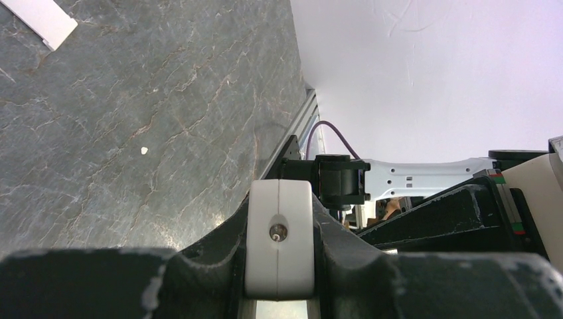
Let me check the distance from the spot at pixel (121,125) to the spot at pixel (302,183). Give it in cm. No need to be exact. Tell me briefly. Roughly 19 centimetres.
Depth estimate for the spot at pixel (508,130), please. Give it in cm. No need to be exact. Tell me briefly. I'd estimate 65 centimetres.
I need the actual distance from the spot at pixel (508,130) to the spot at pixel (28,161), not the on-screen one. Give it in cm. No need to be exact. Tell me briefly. 82 centimetres
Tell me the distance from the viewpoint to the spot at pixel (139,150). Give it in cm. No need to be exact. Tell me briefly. Depth: 24 centimetres.
